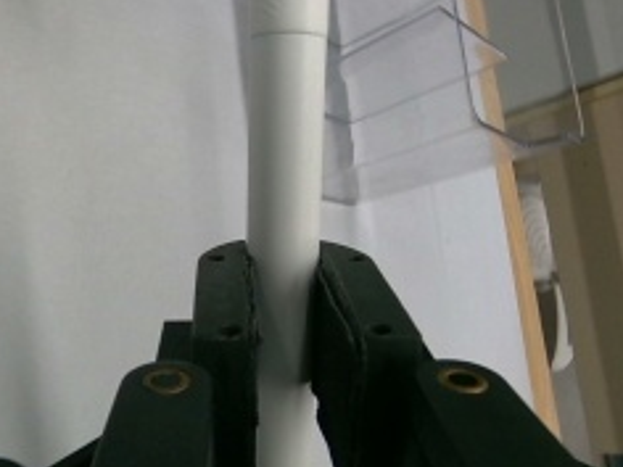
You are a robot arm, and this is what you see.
**what depth is the surface at (492,299) at
Answer in centimetres. Just the number.**
38.6

**camera to the surface at (125,48) distance pls
Answer in centimetres. Just the number.**
19.7

**Looking at this photo, what's the depth of the surface at (436,220)? Answer in centimetres. Just the number.**
35.0

**Compared with the surface at (455,302), is the surface at (207,402) closer to the camera?**
Yes.

